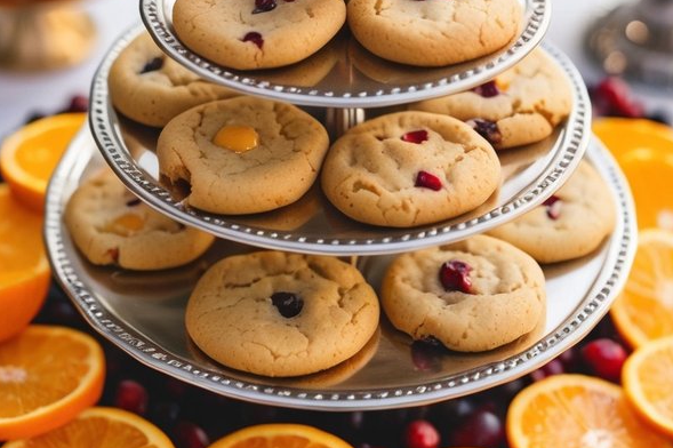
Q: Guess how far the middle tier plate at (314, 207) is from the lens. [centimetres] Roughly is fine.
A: 86 cm
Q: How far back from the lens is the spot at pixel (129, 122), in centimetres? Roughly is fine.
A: 91 cm
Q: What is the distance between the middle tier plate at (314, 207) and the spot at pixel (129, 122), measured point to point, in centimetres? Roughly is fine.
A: 10 cm
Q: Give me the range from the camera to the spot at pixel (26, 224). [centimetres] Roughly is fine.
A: 102 cm
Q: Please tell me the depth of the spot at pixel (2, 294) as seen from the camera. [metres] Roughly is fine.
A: 0.92 m
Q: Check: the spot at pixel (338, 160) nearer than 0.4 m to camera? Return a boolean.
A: false
